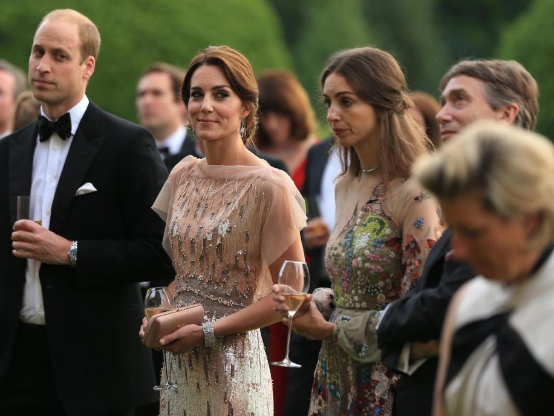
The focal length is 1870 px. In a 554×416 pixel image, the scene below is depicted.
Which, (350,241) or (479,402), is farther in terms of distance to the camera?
(350,241)

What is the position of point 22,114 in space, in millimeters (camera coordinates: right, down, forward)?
(-1858, -685, 13653)

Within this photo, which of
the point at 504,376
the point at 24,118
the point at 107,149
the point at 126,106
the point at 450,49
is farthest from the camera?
the point at 450,49

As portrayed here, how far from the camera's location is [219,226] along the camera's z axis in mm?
8273

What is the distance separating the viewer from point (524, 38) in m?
27.9

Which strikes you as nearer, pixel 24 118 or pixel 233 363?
pixel 233 363

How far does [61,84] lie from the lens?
31.6 feet

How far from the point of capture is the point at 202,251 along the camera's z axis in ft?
27.3

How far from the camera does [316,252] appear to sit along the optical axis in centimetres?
1366

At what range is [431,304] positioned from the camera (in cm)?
664

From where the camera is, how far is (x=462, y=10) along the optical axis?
73628 mm

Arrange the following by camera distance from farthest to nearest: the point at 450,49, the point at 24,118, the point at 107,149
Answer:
the point at 450,49 → the point at 24,118 → the point at 107,149

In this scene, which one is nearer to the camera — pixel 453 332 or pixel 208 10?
pixel 453 332

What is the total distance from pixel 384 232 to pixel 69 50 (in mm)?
2585

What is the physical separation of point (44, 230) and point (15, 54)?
80.8ft

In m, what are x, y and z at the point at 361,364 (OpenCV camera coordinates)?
(0.36, 0.67, 7.98)

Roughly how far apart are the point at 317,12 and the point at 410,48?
655cm

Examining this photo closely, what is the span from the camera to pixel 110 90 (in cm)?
3353

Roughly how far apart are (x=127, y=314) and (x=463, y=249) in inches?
198

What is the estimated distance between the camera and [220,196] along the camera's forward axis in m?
8.47

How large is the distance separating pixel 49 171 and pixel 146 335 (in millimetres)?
1739

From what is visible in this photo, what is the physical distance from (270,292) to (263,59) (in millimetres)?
30874

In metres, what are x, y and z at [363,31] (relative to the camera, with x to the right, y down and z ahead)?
(2.94, -5.97, 63.37)
